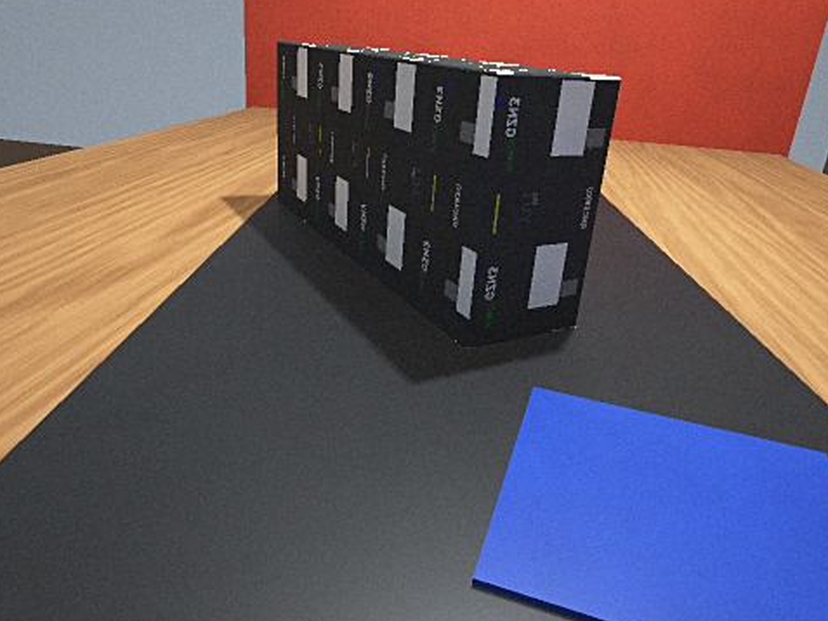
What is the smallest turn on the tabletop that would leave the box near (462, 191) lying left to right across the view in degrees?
61 deg
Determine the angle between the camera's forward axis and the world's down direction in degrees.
66 deg
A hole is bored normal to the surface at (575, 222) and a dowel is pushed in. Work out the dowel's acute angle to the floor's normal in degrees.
90 deg
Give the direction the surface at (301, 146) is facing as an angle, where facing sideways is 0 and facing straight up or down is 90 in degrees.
0 deg
